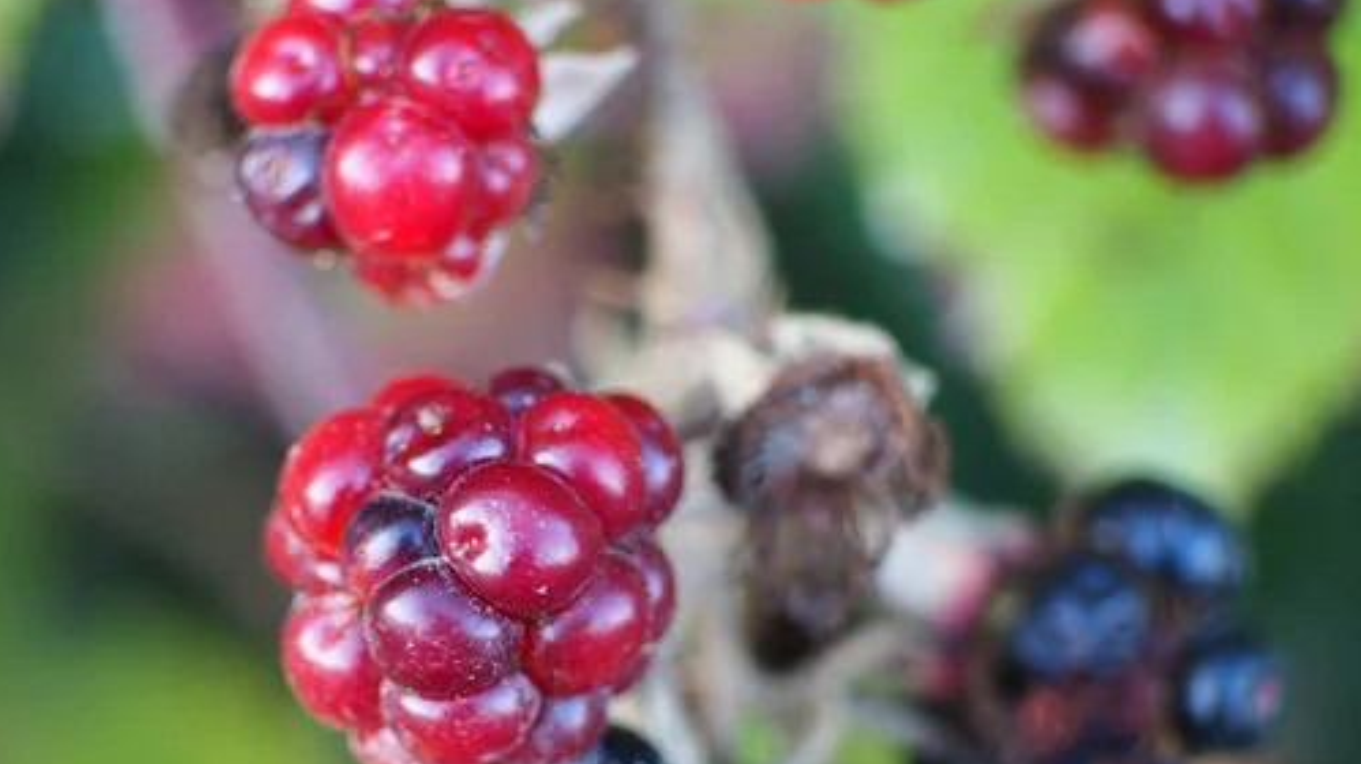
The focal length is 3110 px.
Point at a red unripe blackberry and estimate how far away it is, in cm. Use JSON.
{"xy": [473, 571], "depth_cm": 8.3}
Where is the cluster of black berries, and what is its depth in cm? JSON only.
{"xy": [1100, 680], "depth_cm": 10.1}
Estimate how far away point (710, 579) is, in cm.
9.6
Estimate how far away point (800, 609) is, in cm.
9.3
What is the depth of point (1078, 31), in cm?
10.7
